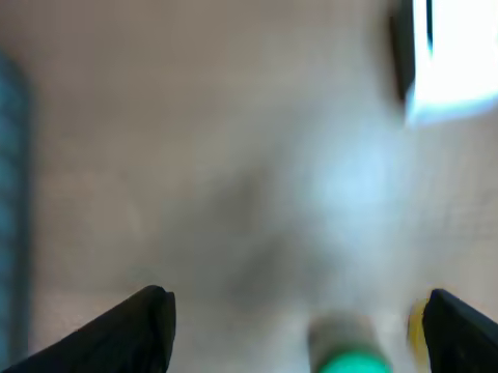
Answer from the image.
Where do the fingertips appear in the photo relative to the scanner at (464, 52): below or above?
below

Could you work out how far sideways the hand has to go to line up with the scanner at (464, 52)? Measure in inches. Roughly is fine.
right: 5

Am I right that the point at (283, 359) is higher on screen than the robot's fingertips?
no

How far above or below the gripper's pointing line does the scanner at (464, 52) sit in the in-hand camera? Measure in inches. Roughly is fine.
up: 2

